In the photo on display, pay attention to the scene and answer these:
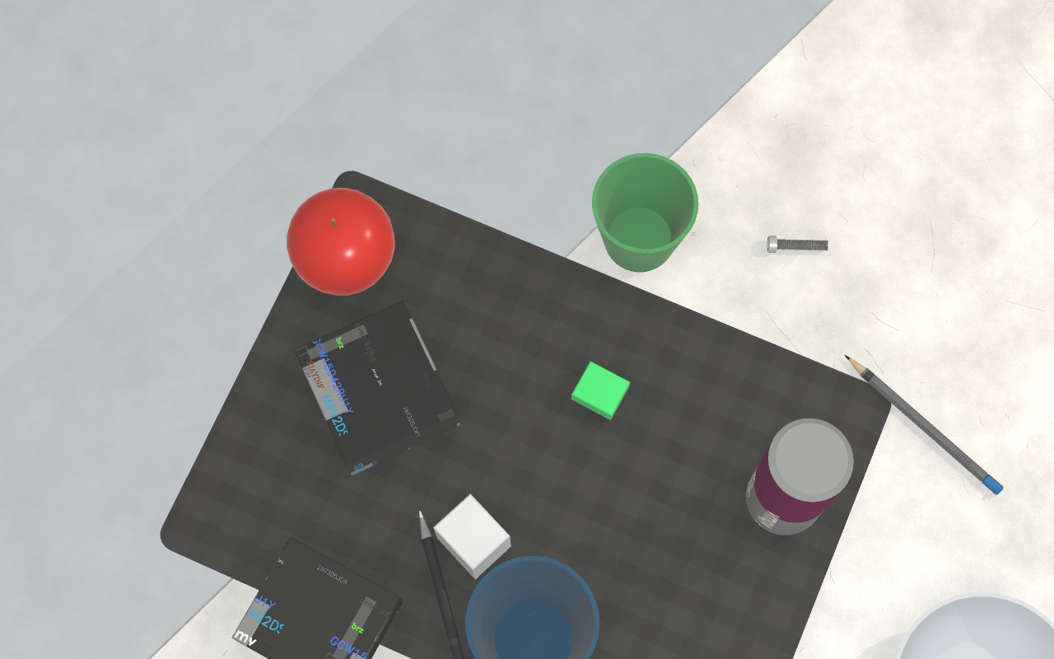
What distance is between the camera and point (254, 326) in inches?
81.44

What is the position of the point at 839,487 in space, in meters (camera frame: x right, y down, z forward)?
(0.194, 0.098, 1.074)

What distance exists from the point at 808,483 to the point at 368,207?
0.361m

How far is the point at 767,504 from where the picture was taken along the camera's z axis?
113.6 cm

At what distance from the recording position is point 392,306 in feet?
3.970

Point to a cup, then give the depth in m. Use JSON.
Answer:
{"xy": [644, 209], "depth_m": 1.264}

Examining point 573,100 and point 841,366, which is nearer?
point 841,366

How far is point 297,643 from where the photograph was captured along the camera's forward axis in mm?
1153

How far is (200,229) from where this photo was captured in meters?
2.104

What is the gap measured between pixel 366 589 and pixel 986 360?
46.6cm

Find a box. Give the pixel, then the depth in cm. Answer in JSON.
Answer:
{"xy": [316, 609], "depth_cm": 115.9}

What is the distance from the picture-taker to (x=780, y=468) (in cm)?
107.6

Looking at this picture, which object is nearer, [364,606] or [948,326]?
[364,606]

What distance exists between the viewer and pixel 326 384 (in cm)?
119.5

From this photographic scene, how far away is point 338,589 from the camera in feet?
3.814

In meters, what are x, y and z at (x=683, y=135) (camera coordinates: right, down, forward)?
(0.193, -0.238, 2.132)

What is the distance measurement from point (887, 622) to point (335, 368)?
41.6cm

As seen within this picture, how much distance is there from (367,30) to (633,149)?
0.368 metres

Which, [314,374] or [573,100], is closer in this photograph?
[314,374]
